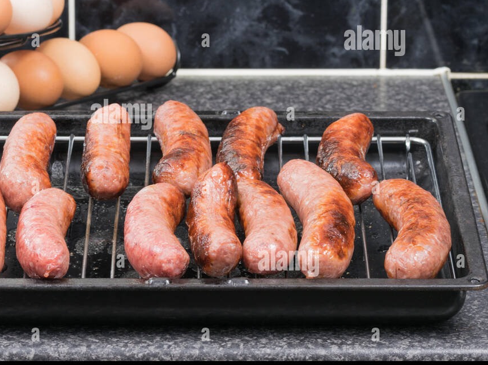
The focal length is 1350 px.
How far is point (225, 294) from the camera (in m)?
0.707
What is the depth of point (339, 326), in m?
0.725
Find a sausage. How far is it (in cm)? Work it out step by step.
Pixel: (319, 218)
Edges: (301, 159), (336, 277)
Apparent size = √((336 − 301)² + (277 − 159)²) = 123 px
Physical size ≈ 6.7 cm
Distance from the camera = focal length × physical size / apparent size = 1350 × 6.7 / 123 = 73.5 cm
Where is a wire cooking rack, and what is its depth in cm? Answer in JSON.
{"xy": [367, 218], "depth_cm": 79.7}
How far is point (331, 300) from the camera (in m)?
0.708
